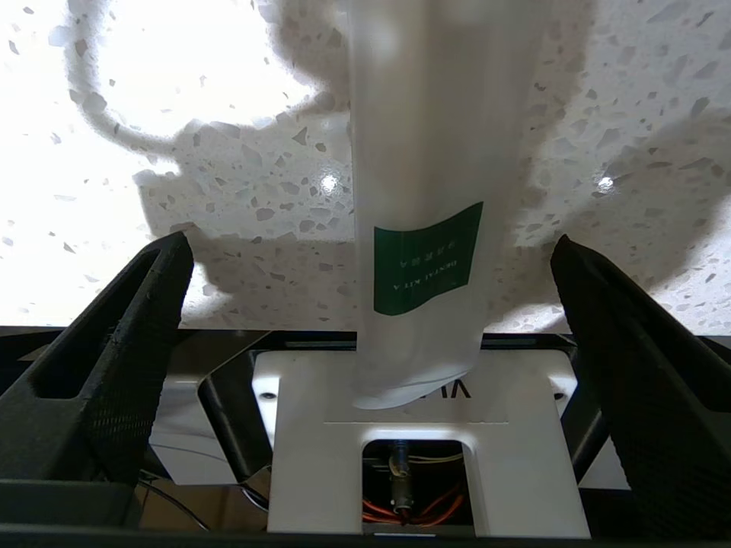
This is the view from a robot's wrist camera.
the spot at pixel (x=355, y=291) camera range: 13.7 cm
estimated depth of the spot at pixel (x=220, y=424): 31.9 cm
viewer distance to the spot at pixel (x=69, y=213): 11.8 cm
